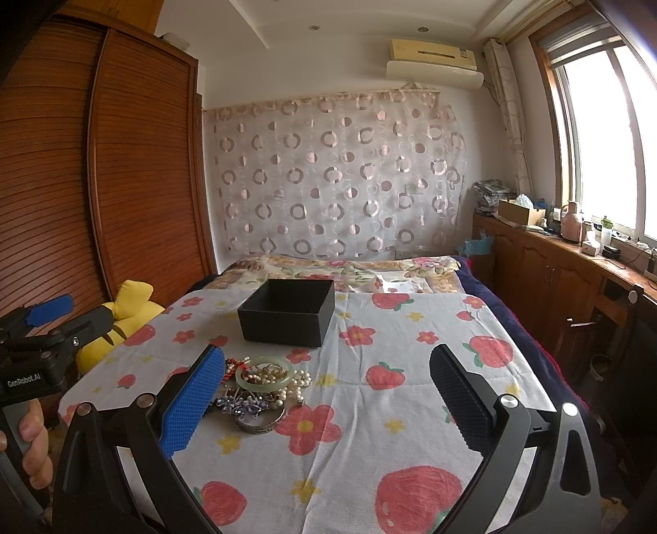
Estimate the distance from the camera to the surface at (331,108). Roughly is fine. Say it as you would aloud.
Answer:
One hundred eighty-two centimetres
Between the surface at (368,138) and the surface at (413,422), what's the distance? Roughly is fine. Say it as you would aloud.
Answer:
Two hundred thirteen centimetres
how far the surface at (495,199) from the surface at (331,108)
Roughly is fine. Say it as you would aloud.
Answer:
One hundred fifty-eight centimetres
